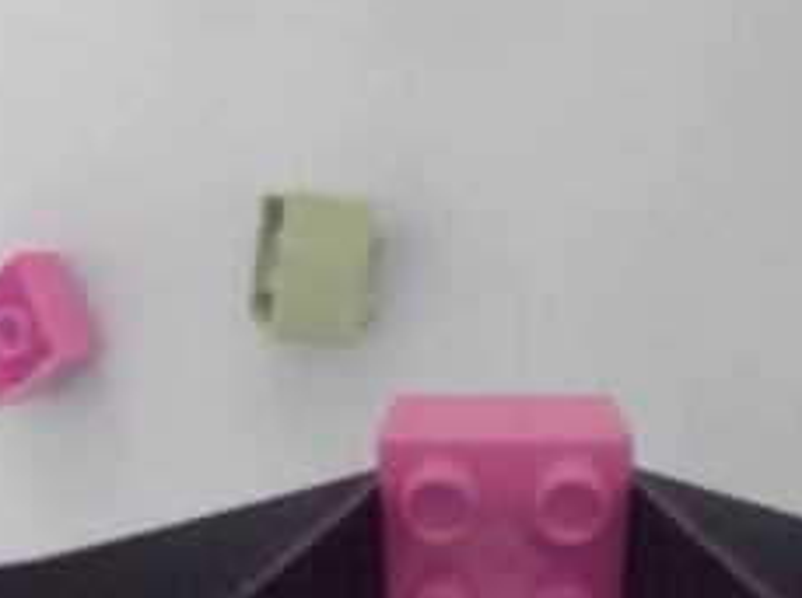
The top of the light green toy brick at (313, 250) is 3.1 centimetres above the table.
